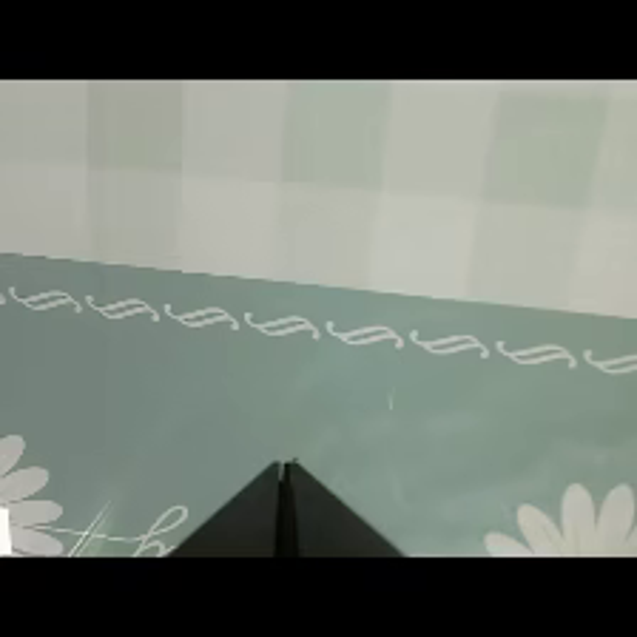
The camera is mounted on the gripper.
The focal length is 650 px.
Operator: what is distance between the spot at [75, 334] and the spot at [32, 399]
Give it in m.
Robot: About 0.043 m, straight-line.
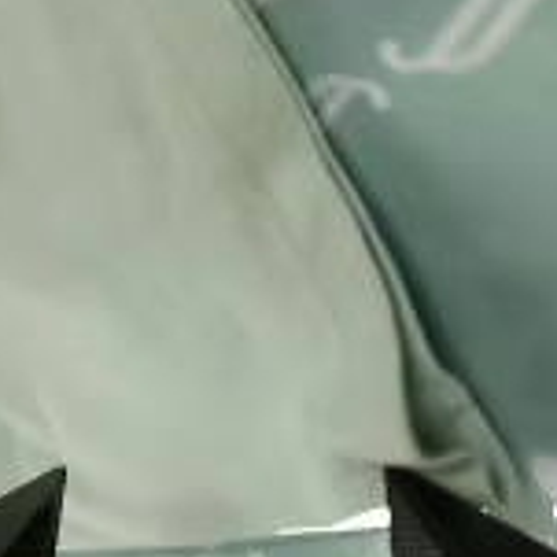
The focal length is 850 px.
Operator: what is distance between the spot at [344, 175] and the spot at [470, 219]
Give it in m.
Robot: About 0.025 m, straight-line.
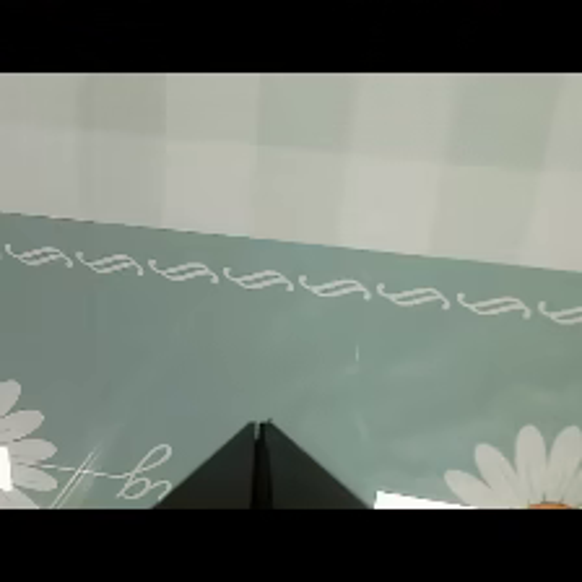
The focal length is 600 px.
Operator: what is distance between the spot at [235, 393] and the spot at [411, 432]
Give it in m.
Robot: About 0.094 m, straight-line.
